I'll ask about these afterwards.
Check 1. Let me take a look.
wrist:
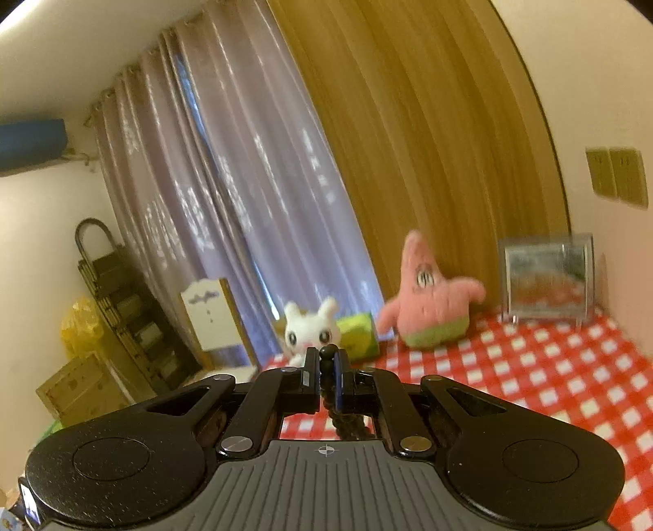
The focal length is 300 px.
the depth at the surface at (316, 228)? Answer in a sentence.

The camera sees the surface at (316, 228) at a depth of 164.3cm.

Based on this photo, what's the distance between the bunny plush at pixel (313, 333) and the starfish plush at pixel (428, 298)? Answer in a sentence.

distance from the bunny plush at pixel (313, 333) to the starfish plush at pixel (428, 298) is roughly 25.1cm

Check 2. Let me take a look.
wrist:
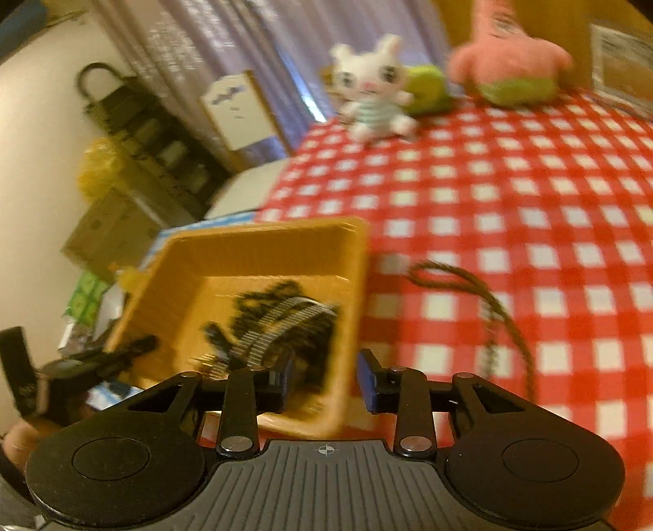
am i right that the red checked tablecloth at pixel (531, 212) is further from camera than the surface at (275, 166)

no

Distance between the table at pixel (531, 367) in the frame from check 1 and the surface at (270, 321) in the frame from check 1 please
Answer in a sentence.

The vector from the table at pixel (531, 367) in the frame from check 1 to the surface at (270, 321) in the frame from check 1 has a length of 157.1cm.

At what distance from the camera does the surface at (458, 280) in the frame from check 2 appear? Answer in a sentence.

The photo places the surface at (458, 280) in the frame from check 2 at a depth of 28.5cm.

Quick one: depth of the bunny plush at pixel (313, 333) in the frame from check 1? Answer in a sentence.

The bunny plush at pixel (313, 333) in the frame from check 1 appears at a camera distance of 63.4cm.

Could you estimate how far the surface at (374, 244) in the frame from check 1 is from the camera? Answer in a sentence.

The surface at (374, 244) in the frame from check 1 has a depth from the camera of 70.1cm.

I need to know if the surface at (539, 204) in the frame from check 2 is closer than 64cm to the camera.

yes

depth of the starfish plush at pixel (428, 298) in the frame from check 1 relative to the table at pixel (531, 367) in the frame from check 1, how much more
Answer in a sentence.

Measured from the camera, the starfish plush at pixel (428, 298) in the frame from check 1 sits behind the table at pixel (531, 367) in the frame from check 1 by 15.0cm.

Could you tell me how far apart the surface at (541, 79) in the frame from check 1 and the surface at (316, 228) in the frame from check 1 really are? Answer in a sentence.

The distance from the surface at (541, 79) in the frame from check 1 to the surface at (316, 228) in the frame from check 1 is 133.1cm.

